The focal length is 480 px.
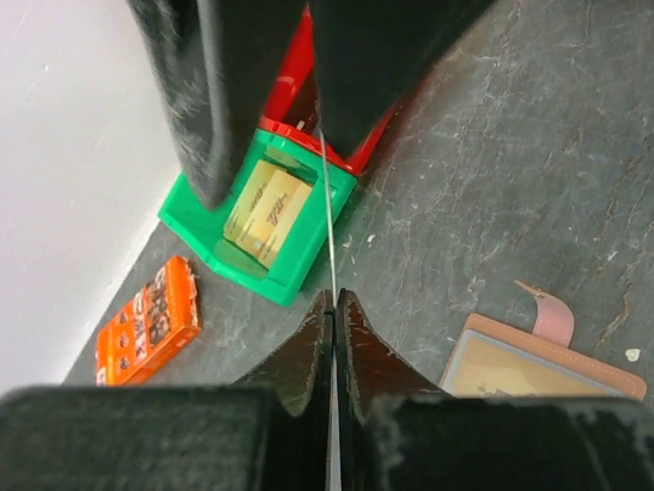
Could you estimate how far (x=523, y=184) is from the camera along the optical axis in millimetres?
314

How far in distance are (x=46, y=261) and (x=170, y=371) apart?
0.27 m

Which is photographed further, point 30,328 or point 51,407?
point 30,328

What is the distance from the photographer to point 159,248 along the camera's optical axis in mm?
641

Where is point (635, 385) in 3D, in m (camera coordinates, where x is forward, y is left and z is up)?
(0.231, -0.154, -0.070)

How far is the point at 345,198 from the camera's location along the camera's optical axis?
0.39 m

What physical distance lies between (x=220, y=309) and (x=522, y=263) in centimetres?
31.3

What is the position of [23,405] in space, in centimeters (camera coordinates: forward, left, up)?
(3.3, 2.1, -1.1)

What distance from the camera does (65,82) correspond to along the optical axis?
0.56 metres

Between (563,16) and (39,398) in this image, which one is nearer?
(39,398)

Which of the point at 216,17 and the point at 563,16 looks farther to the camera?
the point at 563,16

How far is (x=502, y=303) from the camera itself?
0.972ft

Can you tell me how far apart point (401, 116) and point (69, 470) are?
41.2cm

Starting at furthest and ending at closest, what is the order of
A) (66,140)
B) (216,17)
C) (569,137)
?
(66,140) → (569,137) → (216,17)

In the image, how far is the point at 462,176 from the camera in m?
0.35

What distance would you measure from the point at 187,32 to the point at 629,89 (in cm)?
29.7

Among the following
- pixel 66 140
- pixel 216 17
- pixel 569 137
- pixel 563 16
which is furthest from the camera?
pixel 66 140

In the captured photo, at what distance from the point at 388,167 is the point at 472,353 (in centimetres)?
17.9

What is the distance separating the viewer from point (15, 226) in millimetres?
606

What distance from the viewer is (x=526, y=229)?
30.1 centimetres

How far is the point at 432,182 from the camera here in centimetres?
36.6

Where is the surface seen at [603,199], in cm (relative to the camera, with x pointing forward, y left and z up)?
(27.5, -16.4, 2.7)

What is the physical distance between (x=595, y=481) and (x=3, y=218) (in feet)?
2.31
